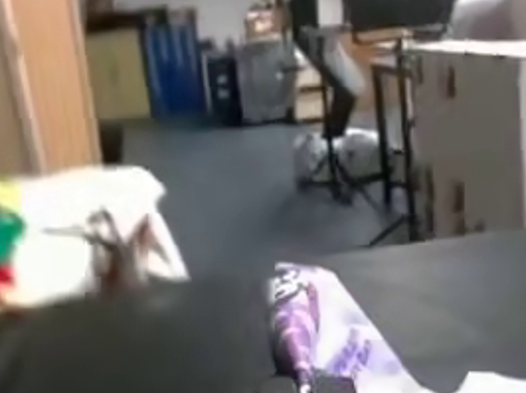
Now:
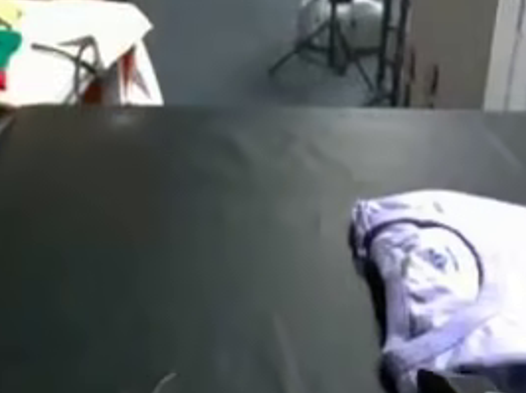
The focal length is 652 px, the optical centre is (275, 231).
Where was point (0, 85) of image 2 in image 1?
[8, 283]
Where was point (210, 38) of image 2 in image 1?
[212, 191]
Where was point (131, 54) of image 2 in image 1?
[146, 222]
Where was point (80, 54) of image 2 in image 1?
[96, 232]
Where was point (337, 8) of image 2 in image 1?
[332, 143]
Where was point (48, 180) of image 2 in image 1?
out of view
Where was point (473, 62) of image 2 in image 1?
[503, 170]
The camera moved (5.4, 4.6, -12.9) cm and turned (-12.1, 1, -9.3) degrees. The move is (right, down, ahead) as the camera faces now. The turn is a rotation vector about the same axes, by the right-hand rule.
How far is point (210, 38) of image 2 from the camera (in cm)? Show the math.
Match in image 1: (212, 191)
Lens distortion: small
Corrected for the turn = (212, 191) rotated by (12.1, -1, 9.3) degrees = (217, 38)
Disparity in x = 217 − 210 = 7 px, too small to triangulate
Depth by eye ≈ 408.4 cm
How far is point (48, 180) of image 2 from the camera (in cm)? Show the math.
Match in image 1: out of view, so can't triangulate
Depth by eye ≈ 58.0 cm
